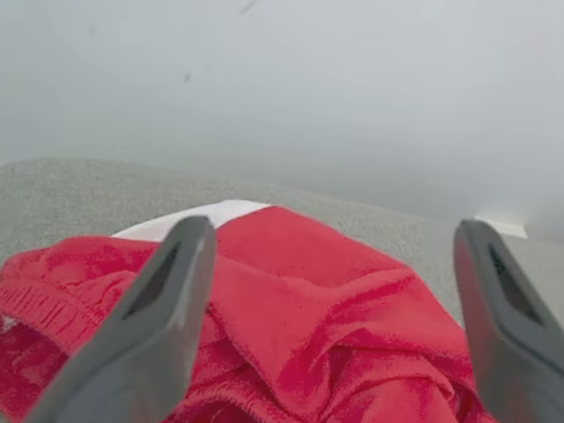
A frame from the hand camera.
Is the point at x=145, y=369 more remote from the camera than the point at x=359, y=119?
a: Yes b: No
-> b
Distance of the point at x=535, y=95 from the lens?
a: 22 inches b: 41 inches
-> a
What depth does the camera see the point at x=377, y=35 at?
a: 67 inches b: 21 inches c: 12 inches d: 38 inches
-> b
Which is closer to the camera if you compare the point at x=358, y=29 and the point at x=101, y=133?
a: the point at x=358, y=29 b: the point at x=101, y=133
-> a
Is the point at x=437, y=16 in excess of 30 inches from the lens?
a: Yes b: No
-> b
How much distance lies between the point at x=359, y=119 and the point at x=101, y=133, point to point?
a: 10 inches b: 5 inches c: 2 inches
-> a
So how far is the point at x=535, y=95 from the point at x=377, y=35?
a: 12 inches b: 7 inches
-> b
